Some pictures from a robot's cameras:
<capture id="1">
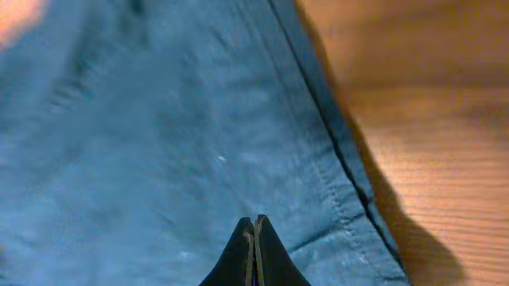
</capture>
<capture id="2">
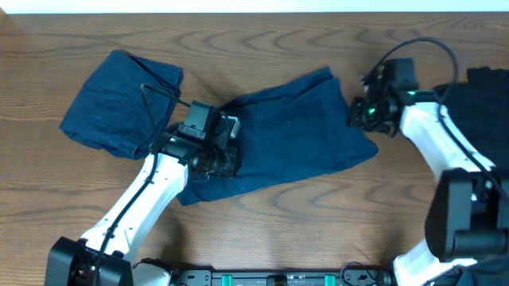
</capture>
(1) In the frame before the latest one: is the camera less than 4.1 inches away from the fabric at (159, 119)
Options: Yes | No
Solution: No
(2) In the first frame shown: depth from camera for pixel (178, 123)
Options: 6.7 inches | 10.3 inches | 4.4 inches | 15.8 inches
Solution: 6.7 inches
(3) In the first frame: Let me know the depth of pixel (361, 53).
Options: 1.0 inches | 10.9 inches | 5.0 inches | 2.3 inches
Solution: 5.0 inches
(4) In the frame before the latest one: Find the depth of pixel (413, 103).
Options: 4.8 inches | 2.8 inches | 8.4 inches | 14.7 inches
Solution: 4.8 inches
